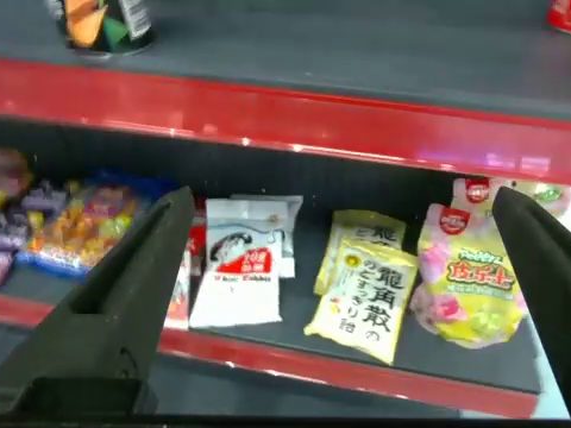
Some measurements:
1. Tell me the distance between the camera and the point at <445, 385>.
Along the camera's viewing axis, the point at <445, 385> is 53.8 centimetres out.
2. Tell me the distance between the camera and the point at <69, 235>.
Along the camera's viewing axis, the point at <69, 235> is 70.8 centimetres out.
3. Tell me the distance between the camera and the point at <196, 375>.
Along the camera's viewing axis, the point at <196, 375> is 95.9 centimetres out.
